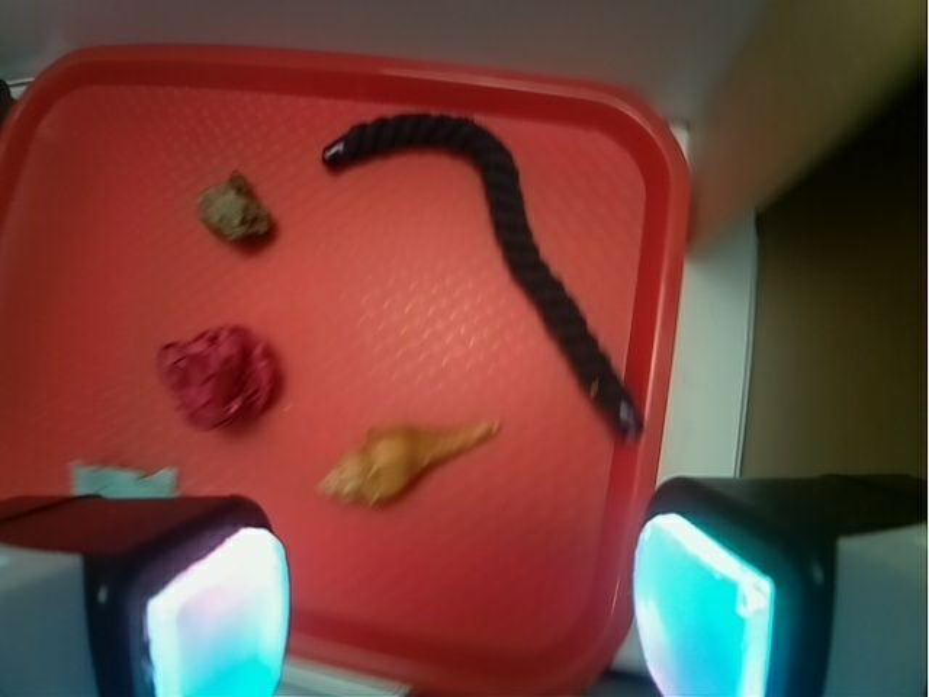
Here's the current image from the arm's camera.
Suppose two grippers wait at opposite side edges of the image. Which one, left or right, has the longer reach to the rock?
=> right
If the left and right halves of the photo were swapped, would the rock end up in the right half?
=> yes
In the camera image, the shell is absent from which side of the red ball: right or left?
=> left
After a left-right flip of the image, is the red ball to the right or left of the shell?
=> right
